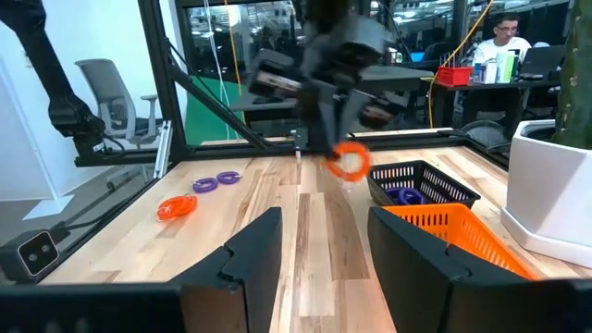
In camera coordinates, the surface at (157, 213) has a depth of 0.51 m.
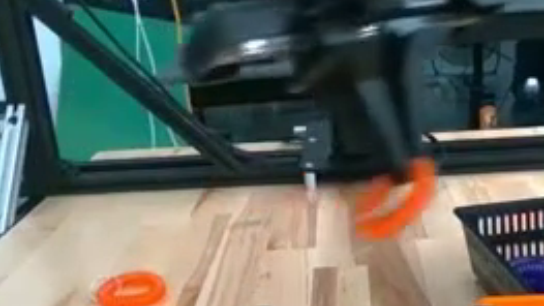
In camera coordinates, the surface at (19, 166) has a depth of 0.76 m.
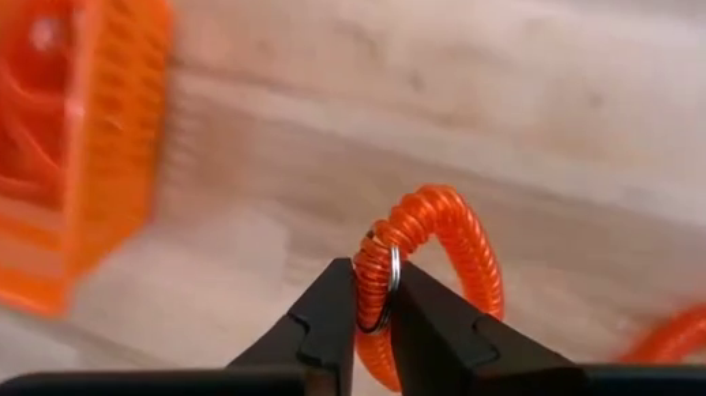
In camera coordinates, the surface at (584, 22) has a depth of 0.15 m.
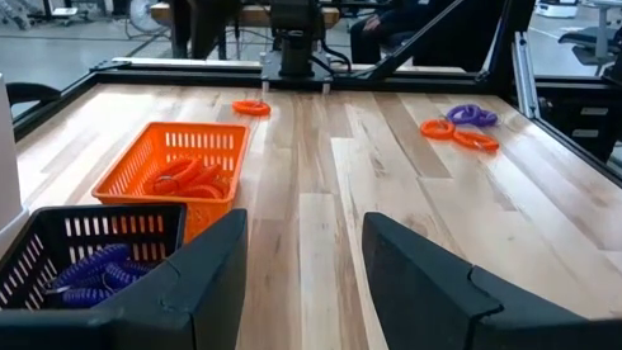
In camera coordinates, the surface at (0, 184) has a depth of 0.30 m.
